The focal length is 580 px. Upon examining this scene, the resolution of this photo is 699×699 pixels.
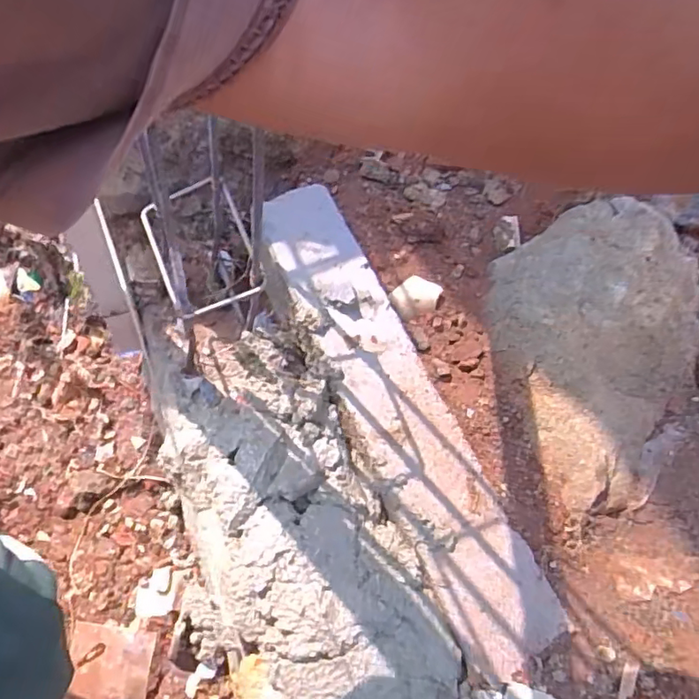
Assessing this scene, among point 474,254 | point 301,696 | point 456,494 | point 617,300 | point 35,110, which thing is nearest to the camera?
point 35,110

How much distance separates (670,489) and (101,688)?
1.694ft

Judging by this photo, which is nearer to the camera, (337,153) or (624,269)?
(624,269)

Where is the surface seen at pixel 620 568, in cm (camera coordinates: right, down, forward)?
(20.3, 16.4, 43.2)

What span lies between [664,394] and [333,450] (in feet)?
0.914

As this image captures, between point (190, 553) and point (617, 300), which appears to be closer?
point (617, 300)

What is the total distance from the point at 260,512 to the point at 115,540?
0.812 feet

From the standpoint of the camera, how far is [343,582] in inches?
15.39

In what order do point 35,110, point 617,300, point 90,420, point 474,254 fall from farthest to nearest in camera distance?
point 90,420, point 474,254, point 617,300, point 35,110

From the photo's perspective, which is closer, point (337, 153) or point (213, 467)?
point (213, 467)

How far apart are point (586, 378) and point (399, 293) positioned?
6.61 inches

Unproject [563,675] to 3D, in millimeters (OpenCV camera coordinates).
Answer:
(138, 211, 372)

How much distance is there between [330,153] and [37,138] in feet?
1.613

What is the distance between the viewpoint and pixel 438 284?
52.2cm

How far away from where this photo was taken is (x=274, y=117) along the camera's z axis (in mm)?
132

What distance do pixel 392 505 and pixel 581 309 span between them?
235 millimetres

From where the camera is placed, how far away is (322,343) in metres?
0.464

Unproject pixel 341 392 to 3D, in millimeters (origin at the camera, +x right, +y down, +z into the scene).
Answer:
(-6, 34, 451)

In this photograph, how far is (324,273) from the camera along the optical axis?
49.1cm

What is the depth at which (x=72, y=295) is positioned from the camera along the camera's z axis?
0.660 meters

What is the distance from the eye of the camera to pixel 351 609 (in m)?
0.381

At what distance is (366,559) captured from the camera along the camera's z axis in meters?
0.402

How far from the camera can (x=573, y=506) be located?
43.4 centimetres
